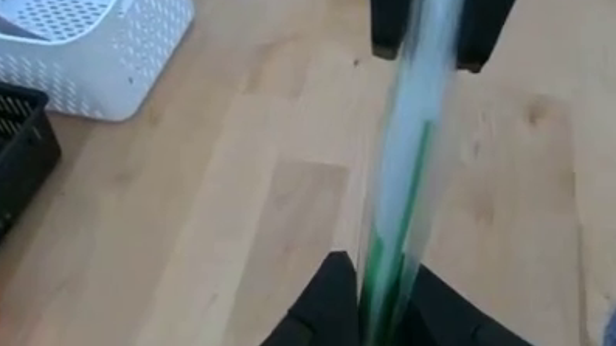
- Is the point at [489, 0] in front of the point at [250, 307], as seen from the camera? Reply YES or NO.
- YES
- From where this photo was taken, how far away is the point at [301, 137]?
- 34.5 centimetres
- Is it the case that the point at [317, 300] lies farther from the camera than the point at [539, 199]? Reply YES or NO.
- NO
